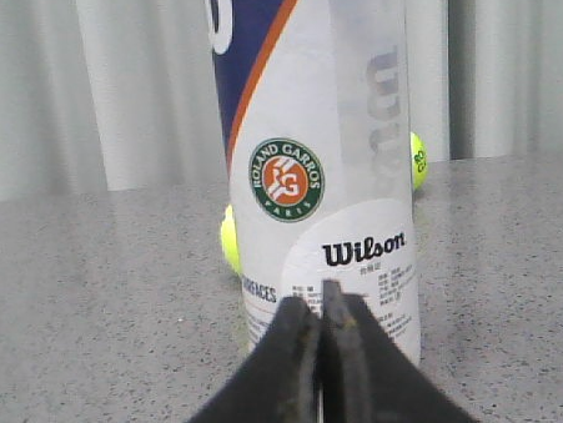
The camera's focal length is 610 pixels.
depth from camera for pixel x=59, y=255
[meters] Around 0.502 meters
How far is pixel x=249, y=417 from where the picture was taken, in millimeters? Around 76 millimeters
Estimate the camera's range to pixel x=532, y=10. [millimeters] Around 636 millimeters
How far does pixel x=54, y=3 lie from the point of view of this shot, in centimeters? Around 62.1 centimeters
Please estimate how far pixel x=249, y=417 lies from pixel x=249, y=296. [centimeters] Around 16.6 centimeters
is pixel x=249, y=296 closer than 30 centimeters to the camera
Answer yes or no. Yes
